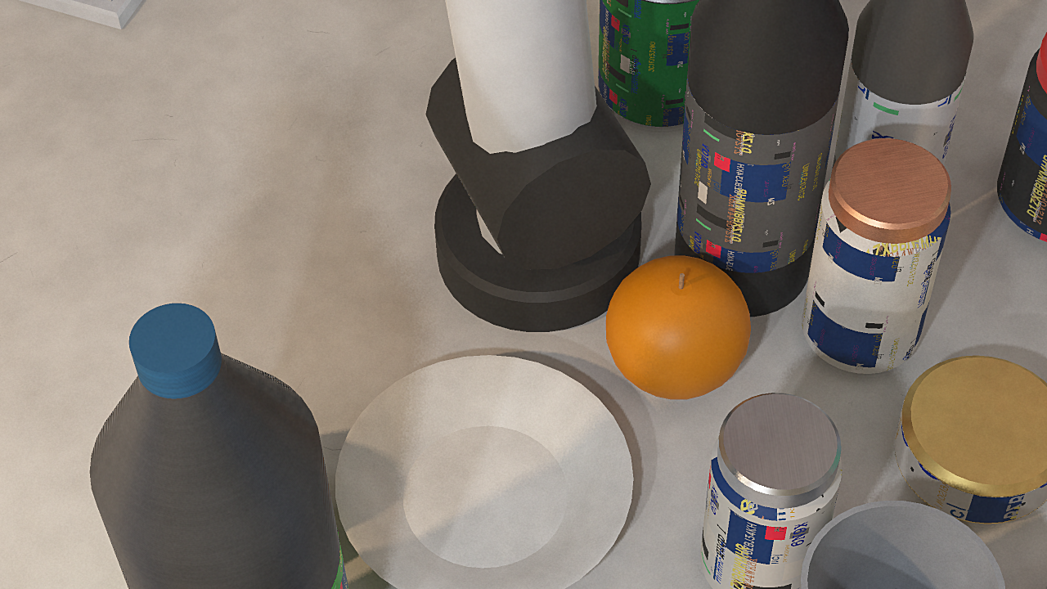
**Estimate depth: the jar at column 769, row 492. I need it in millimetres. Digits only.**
856

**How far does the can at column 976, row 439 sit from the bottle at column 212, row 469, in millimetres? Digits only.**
435

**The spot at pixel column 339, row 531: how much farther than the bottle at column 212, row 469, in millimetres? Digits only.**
287

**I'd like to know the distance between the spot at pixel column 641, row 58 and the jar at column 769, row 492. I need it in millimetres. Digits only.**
326

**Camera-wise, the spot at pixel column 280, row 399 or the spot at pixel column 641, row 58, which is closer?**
spot at pixel column 280, row 399

